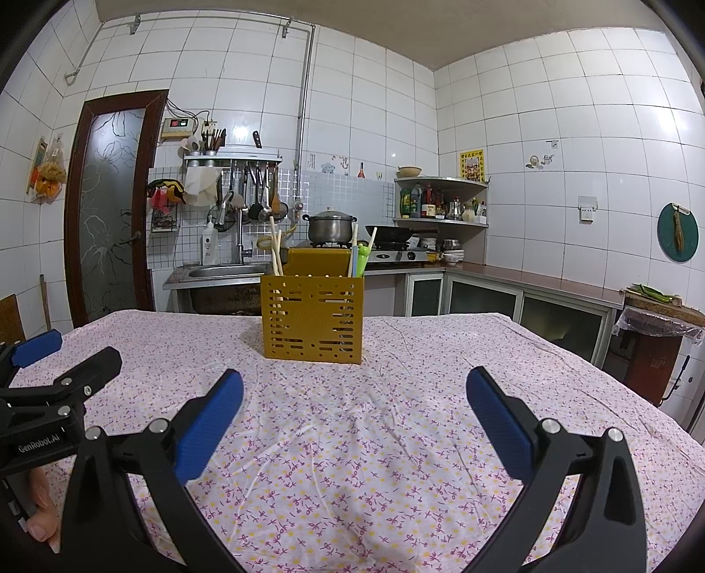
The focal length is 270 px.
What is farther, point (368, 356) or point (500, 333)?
point (500, 333)

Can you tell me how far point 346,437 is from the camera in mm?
231

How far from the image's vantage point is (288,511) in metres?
0.141

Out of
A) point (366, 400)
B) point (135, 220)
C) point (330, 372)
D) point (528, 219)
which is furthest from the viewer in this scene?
point (528, 219)

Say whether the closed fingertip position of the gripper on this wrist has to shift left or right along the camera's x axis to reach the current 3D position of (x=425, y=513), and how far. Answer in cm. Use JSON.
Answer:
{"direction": "right", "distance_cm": 5.1}

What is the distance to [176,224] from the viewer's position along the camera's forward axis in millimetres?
1234

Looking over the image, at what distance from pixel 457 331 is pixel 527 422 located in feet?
1.599

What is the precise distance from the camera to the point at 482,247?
6.325 feet

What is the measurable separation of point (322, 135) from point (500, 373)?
1.780m

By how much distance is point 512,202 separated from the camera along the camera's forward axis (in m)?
1.653

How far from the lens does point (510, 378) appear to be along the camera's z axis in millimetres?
319

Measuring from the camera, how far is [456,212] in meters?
1.825

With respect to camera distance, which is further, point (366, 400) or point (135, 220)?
point (135, 220)

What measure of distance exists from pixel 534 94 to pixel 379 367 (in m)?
2.198

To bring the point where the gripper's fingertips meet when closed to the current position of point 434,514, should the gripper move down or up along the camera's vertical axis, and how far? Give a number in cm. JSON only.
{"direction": "down", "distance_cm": 12.4}

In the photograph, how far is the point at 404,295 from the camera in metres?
1.481

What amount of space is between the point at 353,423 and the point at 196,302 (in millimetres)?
1021

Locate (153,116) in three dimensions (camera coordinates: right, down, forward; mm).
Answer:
(-1177, -1019, 1020)

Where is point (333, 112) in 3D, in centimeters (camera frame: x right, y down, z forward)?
(-14.1, -124.4, 161.7)

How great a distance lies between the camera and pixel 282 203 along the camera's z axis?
4.953ft

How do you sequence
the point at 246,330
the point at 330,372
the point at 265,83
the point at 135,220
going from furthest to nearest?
the point at 265,83
the point at 135,220
the point at 246,330
the point at 330,372

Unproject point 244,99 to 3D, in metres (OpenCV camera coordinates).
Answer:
(-0.679, -1.187, 1.294)

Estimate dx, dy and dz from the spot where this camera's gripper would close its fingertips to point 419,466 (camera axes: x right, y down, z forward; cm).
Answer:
(5.5, 11.4, 6.2)

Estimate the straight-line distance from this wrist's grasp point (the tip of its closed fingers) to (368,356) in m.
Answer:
0.290

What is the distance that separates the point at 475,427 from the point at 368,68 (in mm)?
2404

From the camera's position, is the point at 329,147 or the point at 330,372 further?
the point at 329,147

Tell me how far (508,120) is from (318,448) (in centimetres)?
228.7
